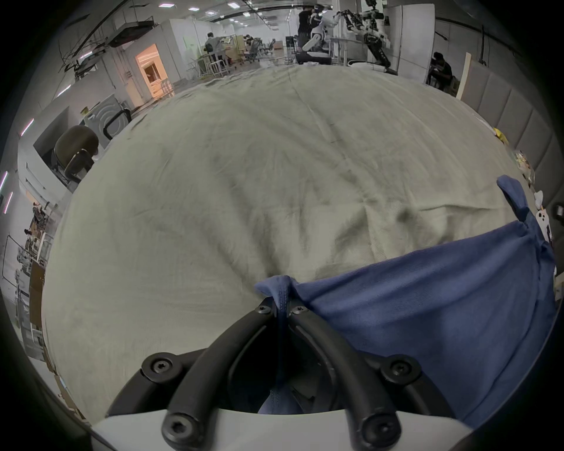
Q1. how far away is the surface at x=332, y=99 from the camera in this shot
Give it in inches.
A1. The distance between the lens and the surface at x=332, y=99 is 8.6 in.

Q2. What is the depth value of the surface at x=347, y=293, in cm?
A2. From the viewpoint of this photo, the surface at x=347, y=293 is 9.4 cm away.

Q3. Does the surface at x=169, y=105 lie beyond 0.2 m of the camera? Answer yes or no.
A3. Yes.

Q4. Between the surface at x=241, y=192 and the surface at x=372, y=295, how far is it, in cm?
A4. The 3D distance between the surface at x=372, y=295 and the surface at x=241, y=192 comes to 12.2 cm.

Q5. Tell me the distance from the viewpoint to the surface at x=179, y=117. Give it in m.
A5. Measured from the camera, the surface at x=179, y=117 is 0.268 m away.

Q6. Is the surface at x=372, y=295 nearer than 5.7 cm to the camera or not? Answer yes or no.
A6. No.

